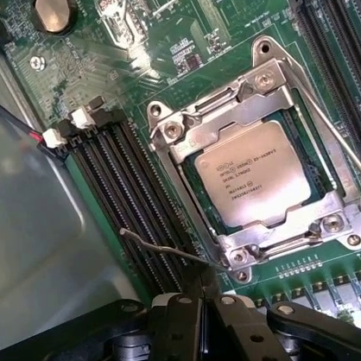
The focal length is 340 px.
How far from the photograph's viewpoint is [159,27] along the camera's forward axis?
157 millimetres

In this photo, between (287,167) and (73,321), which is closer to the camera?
(73,321)

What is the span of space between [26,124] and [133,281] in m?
0.107

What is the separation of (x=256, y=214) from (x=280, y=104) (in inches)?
1.99

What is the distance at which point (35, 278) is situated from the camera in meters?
0.146

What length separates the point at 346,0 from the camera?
0.132m

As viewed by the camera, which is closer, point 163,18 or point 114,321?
point 114,321

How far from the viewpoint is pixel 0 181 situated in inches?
5.94

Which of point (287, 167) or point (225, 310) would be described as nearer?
point (225, 310)

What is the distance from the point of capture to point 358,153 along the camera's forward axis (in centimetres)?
14.4

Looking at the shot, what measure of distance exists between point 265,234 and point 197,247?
3.8cm

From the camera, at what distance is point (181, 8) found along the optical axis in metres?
0.152

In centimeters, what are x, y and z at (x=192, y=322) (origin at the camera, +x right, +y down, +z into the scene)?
(0.4, 4.0, 9.5)

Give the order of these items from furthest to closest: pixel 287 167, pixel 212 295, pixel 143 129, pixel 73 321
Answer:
pixel 143 129 > pixel 287 167 > pixel 212 295 > pixel 73 321

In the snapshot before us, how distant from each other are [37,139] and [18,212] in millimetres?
43

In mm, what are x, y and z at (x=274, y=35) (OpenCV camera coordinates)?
(39, -61, 145)

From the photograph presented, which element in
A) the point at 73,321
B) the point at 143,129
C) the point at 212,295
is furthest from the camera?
the point at 143,129

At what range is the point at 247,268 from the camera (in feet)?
0.571

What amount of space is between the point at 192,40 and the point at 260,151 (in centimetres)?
5.9

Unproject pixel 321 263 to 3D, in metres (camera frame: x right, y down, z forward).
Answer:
(0.068, 0.040, 0.163)

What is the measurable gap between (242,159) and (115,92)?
72mm

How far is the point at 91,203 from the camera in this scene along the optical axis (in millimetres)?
190

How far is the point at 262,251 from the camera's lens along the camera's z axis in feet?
0.538
